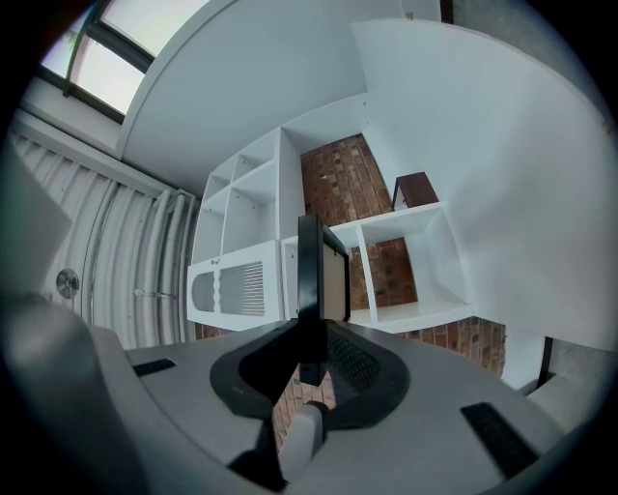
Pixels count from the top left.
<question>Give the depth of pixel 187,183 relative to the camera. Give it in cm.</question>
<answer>118.8</answer>
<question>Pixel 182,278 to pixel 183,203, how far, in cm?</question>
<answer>75.4</answer>
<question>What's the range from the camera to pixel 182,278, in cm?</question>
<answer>105.5</answer>
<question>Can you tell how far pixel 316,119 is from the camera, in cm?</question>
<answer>66.1</answer>
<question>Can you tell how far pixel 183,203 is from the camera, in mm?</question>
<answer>1175</answer>
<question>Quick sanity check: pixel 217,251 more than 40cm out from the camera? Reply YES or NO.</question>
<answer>YES</answer>
